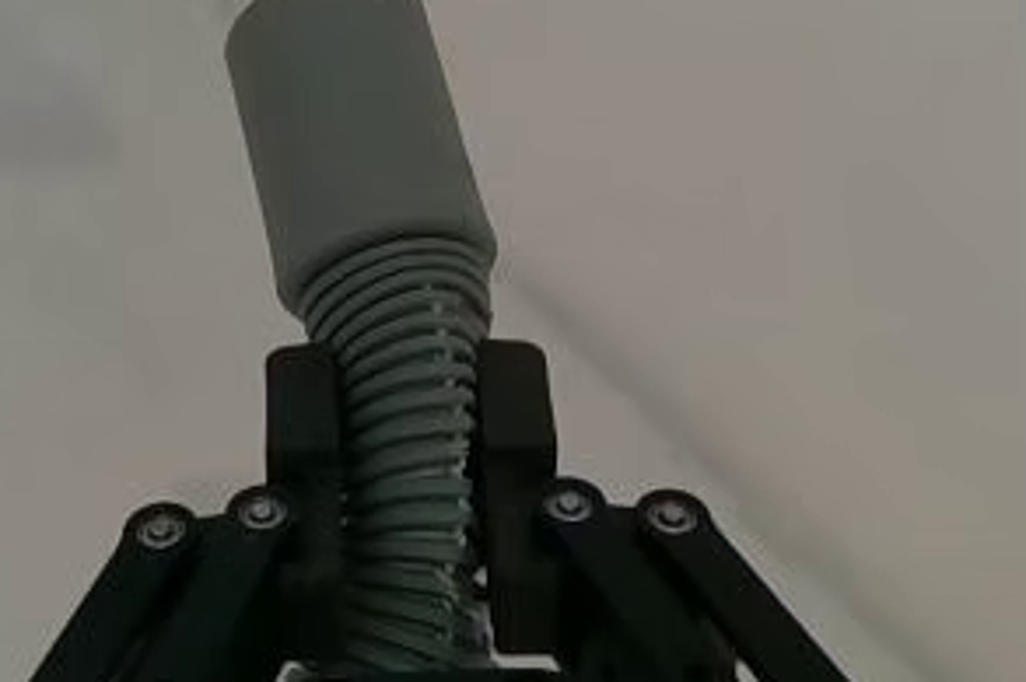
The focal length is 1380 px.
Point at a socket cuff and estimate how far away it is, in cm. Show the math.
Location: (355, 127)
Edge pixels: (250, 156), (449, 98)
Size in pixels = √((449 - 250)² + (156 - 98)²) = 207 px
Actual size ≈ 2.8 cm
Distance = focal length × actual size / size in pixels = 1380 × 2.8 / 207 = 18.7 cm
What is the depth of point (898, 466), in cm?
47.7
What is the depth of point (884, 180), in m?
0.478
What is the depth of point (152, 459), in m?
0.409
